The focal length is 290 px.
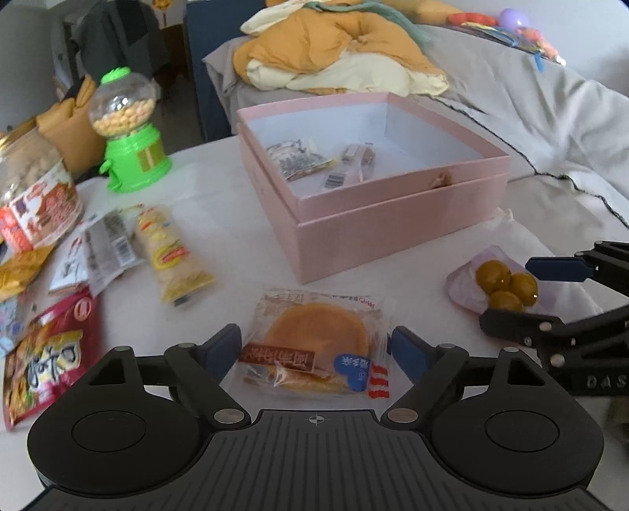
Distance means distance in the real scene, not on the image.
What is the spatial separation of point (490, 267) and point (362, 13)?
112.0 centimetres

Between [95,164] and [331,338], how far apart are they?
164.2 cm

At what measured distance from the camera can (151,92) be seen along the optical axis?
0.262 meters

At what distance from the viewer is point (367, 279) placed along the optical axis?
196mm

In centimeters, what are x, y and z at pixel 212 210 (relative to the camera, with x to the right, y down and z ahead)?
(-9.5, -4.5, 25.6)

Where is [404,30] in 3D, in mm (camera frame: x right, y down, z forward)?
(297, -764, 729)

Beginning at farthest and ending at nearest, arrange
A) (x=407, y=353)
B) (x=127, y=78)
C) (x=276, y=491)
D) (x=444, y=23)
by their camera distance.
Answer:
(x=444, y=23) > (x=127, y=78) > (x=407, y=353) > (x=276, y=491)

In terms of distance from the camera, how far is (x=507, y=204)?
419mm

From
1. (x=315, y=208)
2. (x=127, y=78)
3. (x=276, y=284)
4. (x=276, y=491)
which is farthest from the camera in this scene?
(x=127, y=78)

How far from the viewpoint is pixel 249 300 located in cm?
18.6

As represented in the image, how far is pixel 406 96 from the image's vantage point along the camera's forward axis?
29.61 inches

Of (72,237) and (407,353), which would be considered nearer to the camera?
(407,353)

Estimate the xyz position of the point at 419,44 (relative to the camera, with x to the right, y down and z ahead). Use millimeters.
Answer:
(365, -761, 786)

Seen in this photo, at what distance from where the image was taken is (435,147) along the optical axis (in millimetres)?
287

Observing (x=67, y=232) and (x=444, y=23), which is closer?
(x=67, y=232)

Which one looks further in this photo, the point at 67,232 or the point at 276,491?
the point at 67,232

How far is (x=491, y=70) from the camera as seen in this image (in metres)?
0.653

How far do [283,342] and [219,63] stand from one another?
1400mm

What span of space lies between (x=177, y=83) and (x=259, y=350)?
9.614 feet

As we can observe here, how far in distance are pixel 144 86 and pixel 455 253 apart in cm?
36.2

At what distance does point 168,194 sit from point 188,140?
174.0 centimetres

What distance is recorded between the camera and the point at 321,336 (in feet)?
0.432

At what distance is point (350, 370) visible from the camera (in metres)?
0.123
